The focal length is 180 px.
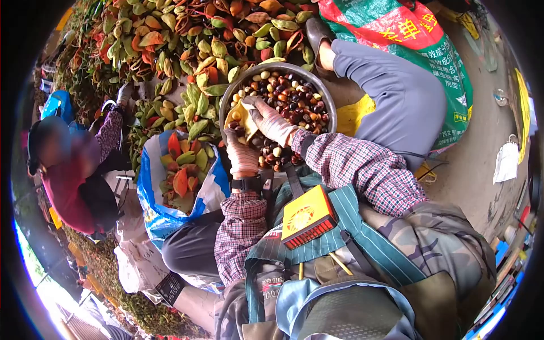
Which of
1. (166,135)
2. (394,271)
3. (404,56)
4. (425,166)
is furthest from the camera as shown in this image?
(166,135)

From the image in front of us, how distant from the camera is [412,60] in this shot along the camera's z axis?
30.4 cm

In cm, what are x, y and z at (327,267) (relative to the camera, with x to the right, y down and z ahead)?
(6.5, 12.0, 19.2)

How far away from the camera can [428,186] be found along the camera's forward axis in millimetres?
538

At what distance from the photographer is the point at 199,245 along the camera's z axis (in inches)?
14.17

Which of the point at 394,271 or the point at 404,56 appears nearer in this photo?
the point at 394,271

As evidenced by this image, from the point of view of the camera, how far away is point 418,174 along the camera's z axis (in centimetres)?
38.8

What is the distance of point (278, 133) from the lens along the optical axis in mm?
376

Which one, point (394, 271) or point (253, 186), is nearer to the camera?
point (394, 271)

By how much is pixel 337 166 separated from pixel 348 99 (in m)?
0.353

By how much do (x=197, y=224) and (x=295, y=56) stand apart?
2.044ft

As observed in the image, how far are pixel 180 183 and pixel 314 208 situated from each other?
1.696 feet

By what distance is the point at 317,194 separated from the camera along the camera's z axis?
0.978 feet

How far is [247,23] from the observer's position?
0.414m

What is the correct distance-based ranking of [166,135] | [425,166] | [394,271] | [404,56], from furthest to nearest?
[166,135], [425,166], [404,56], [394,271]

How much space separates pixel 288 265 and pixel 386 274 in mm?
130

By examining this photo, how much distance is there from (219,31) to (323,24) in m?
0.346

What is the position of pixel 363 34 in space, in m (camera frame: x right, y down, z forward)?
(0.248, -0.397, 0.331)

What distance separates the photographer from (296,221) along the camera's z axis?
0.276 m

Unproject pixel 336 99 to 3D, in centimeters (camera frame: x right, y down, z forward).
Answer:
(20.2, -25.3, 53.4)

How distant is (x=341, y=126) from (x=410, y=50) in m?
0.365

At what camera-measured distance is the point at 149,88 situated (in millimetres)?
567
